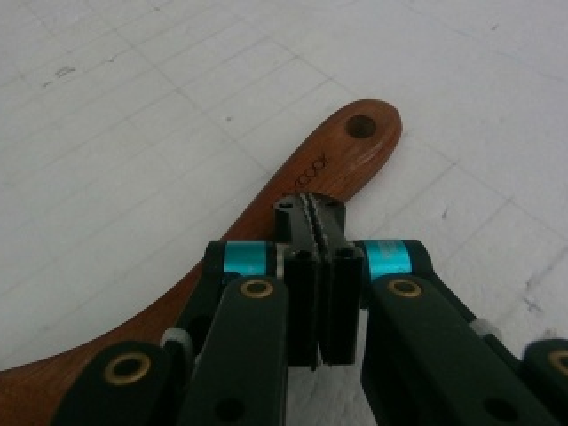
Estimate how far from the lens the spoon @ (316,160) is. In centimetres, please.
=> 10 centimetres
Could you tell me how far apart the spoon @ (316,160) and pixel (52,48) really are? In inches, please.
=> 6 inches
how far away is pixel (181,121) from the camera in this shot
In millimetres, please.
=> 146 millimetres
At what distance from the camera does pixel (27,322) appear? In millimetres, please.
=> 107 millimetres
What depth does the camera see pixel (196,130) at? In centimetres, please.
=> 14 centimetres
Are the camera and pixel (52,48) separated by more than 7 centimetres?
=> yep
